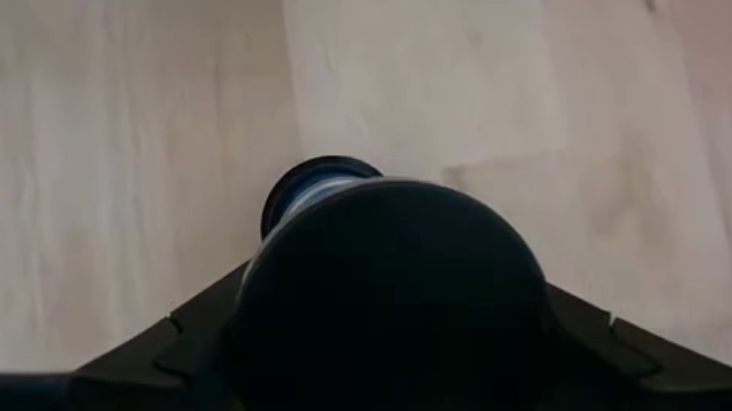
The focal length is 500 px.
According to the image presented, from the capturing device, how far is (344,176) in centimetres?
16.2

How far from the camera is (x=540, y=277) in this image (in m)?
0.08

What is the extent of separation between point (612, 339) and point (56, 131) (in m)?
0.17

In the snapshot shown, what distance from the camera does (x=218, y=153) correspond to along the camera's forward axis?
0.16 meters

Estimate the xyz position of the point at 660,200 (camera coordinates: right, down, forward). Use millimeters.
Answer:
(95, -2, 170)

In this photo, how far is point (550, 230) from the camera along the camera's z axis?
16.6 cm

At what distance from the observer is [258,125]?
16.2 centimetres

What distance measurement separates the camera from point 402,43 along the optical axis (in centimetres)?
16.8

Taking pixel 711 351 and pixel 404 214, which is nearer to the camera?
pixel 404 214

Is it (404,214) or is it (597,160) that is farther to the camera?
(597,160)

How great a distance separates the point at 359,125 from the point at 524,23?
0.217ft

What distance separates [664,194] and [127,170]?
17.6 cm

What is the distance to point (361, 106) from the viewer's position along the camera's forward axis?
165 millimetres

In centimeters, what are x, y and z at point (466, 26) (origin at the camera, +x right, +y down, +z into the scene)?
(3.3, -6.1, 17.0)

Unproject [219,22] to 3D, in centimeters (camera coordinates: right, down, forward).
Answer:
(-5.0, -6.2, 16.3)

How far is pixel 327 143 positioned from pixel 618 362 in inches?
4.51

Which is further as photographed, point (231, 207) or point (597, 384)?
point (231, 207)

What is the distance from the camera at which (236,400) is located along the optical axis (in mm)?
75

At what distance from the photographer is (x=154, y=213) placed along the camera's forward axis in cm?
15.7

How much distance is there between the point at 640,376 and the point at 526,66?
5.08 inches
